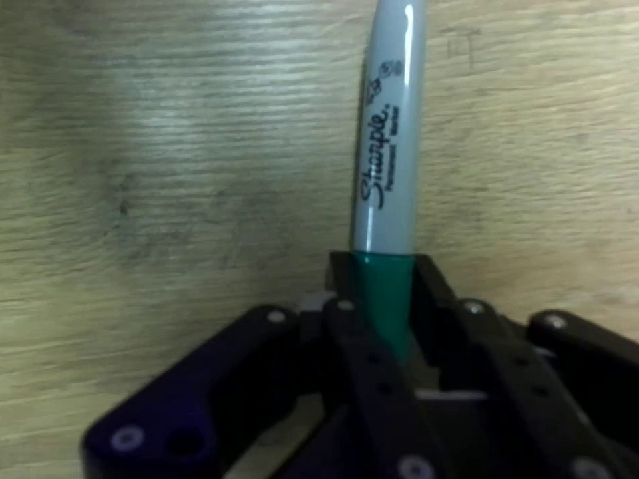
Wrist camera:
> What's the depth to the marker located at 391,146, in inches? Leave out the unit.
6.4
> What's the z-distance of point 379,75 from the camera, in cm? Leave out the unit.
16.5
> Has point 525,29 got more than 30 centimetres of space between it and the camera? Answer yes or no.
No.
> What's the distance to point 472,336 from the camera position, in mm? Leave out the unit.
118
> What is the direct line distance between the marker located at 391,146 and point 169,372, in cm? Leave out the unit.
10.2
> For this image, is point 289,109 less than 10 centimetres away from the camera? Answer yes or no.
No.
